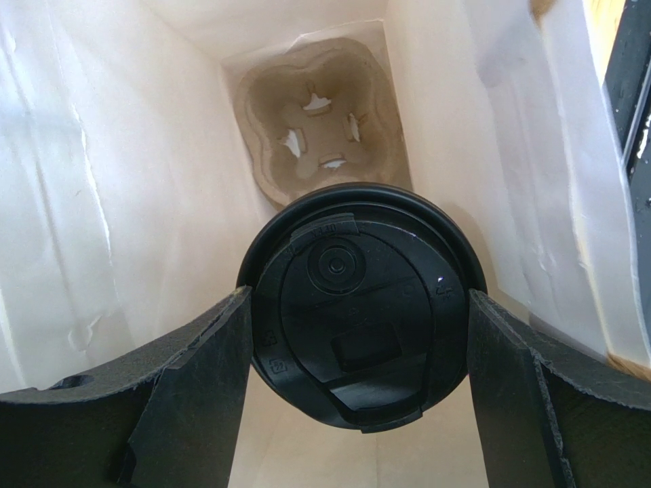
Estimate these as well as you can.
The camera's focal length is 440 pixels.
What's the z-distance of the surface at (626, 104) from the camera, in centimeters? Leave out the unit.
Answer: 31.2
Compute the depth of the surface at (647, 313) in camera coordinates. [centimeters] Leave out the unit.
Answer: 32.6
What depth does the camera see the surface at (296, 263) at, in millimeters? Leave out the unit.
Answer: 138
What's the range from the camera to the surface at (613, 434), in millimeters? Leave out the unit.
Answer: 57
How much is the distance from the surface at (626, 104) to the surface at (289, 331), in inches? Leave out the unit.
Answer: 12.7
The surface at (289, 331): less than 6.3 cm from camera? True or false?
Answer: false
